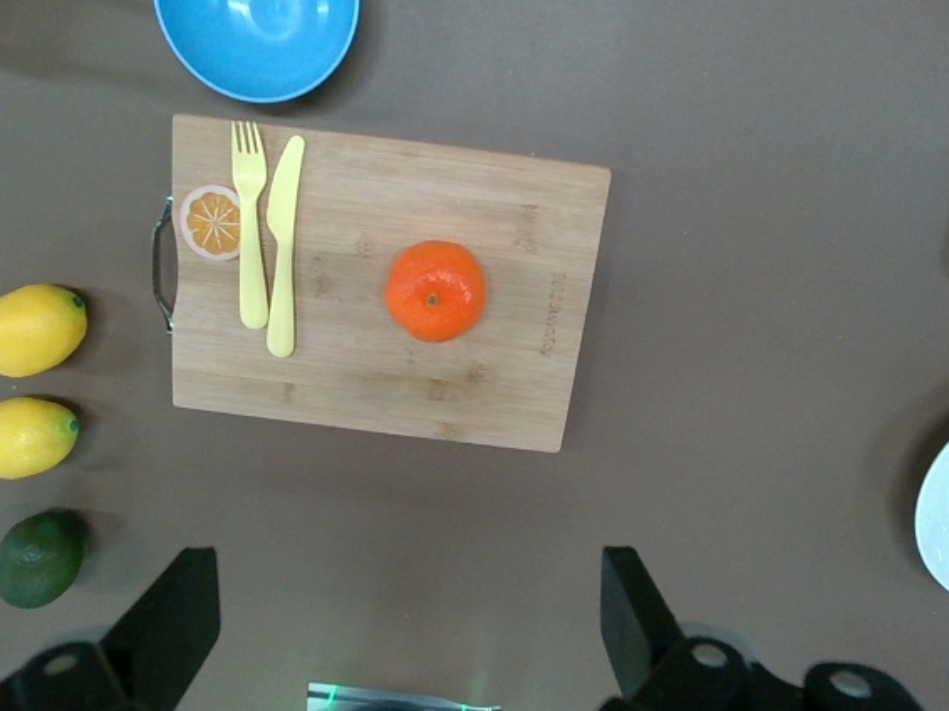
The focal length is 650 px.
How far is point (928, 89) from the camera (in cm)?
47.9
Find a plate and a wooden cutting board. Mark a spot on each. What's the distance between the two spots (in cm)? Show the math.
Plate: pixel (948, 522), depth ≈ 56.5 cm
Wooden cutting board: pixel (374, 195), depth ≈ 49.6 cm
Offset in the image plane ≈ 56.4 cm
Depth offset = 56.5 - 49.6 = 6.9 cm
Distance = √(offset in the image plane² + depth offset²) = √(56.4² + 6.9²) = 56.8 cm
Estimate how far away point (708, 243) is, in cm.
51.4
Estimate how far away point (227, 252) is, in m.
0.505
